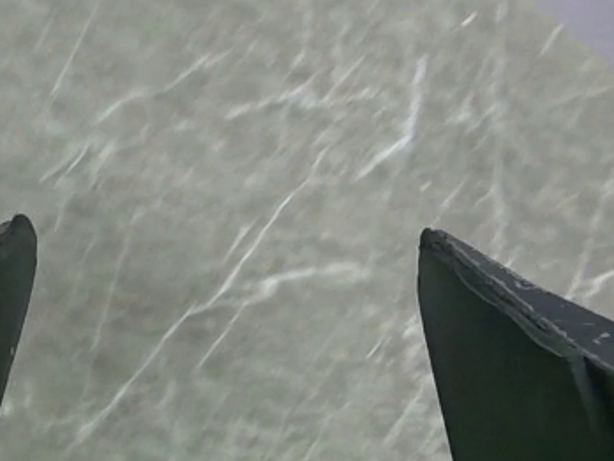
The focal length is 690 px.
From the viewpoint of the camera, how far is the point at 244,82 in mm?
531

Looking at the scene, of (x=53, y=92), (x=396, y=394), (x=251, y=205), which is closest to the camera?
(x=53, y=92)

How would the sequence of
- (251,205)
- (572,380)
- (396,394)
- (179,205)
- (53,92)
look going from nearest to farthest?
(572,380) → (53,92) → (179,205) → (251,205) → (396,394)

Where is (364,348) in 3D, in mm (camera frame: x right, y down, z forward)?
(43, 89, 547)

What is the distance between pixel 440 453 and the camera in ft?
1.86

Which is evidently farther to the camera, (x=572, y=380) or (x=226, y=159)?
(x=226, y=159)

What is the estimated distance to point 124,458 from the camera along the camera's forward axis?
43.2 cm

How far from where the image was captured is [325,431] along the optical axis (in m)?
0.52

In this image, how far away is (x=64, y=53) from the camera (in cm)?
45.2

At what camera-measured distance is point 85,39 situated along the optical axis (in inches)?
18.21

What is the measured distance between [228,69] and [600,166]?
0.45m

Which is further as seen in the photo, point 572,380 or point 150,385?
point 150,385

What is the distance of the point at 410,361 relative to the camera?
1.868 feet

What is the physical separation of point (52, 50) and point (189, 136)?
113mm

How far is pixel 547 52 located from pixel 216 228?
46.3 cm

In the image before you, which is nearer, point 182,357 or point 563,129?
point 182,357

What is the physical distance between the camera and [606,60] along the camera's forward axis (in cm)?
81.6

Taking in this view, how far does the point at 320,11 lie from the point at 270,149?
0.471 feet

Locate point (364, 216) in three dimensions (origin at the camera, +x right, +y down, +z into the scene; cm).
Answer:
(4.6, -1.2, 57.2)

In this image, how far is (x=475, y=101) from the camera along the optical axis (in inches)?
26.57

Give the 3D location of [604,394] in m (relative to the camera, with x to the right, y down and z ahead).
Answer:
(0.031, 0.017, 0.077)

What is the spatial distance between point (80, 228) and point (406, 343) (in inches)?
10.85

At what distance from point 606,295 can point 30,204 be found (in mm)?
566
